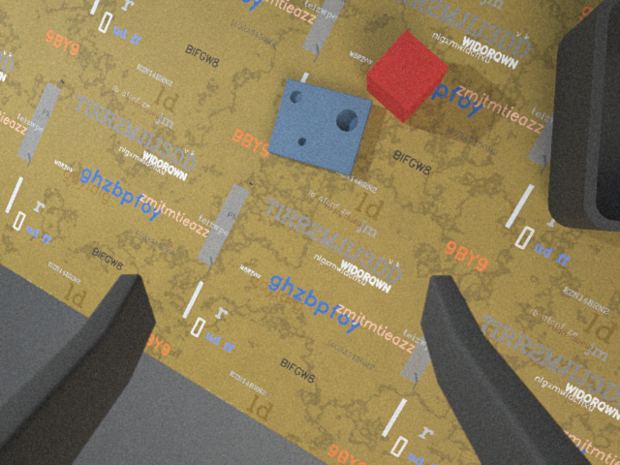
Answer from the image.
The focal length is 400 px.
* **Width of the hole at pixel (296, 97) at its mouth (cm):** 1
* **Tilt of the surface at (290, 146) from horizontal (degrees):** 0
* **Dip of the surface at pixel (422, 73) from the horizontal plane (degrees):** 0
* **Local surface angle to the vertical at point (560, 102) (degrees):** 0
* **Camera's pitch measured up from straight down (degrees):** 9
